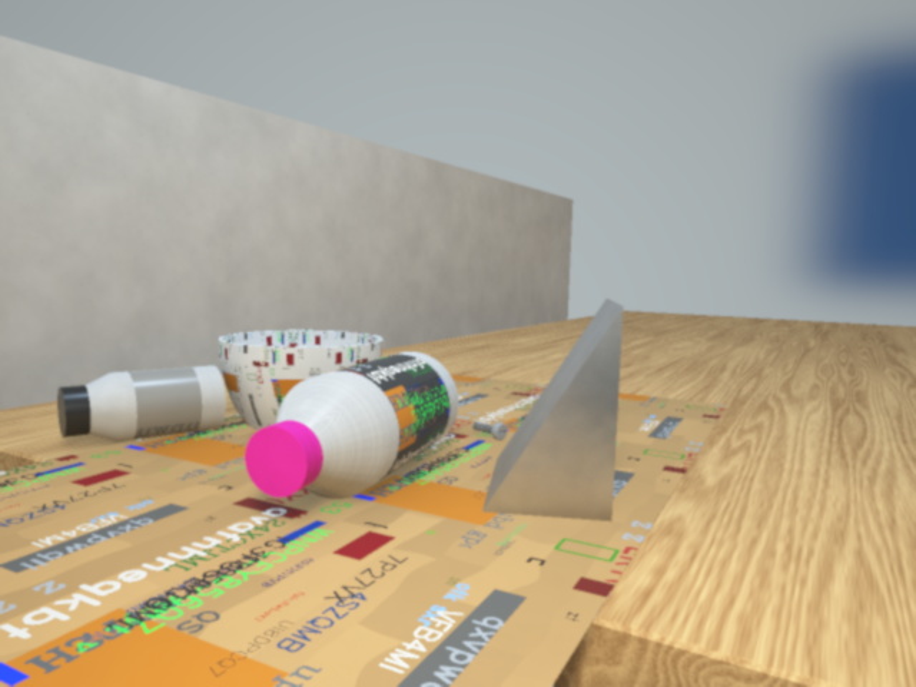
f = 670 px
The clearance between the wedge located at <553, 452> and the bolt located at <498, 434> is 4.0 cm.
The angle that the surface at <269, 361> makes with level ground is 86 degrees.
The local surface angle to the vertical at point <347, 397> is 48 degrees.
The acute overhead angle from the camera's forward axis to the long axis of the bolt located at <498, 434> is 47 degrees.
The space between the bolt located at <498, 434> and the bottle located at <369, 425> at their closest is 4.1 cm.
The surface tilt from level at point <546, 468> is 90 degrees.
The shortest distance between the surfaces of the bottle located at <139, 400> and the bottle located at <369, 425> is 9.2 cm.
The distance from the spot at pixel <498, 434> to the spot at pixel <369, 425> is 15.0 cm.
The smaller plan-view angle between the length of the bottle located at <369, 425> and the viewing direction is 19 degrees.
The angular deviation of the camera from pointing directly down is 83 degrees.
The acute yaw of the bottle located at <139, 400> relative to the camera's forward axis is 52 degrees.
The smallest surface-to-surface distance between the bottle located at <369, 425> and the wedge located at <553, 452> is 3.3 cm.
